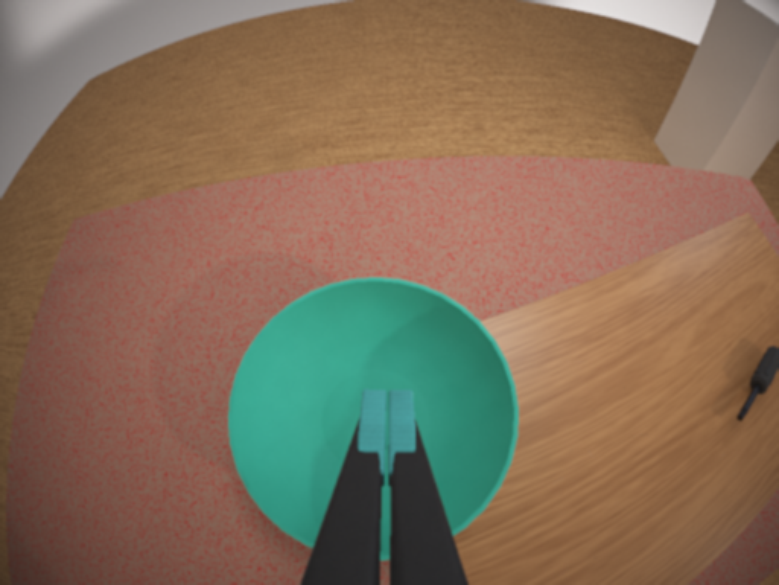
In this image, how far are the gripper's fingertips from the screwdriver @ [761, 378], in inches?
Around 15 in.
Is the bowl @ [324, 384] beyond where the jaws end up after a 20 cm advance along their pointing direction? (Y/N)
N.
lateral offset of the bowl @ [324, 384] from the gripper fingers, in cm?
Left: 5 cm.
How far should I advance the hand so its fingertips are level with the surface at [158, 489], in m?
Around 0.04 m.
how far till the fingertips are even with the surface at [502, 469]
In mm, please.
Around 28 mm.
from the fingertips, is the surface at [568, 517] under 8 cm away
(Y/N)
N.
